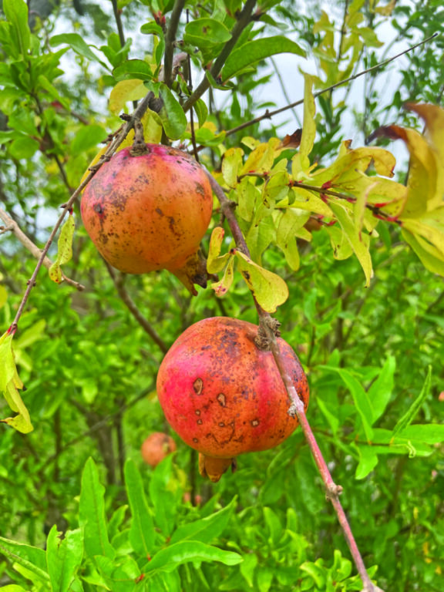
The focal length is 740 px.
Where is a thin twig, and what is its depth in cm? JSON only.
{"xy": [77, 193], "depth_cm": 41.4}
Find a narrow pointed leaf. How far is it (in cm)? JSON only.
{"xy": [139, 512], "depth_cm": 49.7}
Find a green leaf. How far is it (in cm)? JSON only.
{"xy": [93, 513], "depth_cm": 47.3}
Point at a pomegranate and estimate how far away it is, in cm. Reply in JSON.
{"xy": [227, 392], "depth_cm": 40.4}
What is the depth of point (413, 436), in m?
0.500
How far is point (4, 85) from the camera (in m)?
0.591
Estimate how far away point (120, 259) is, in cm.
42.1
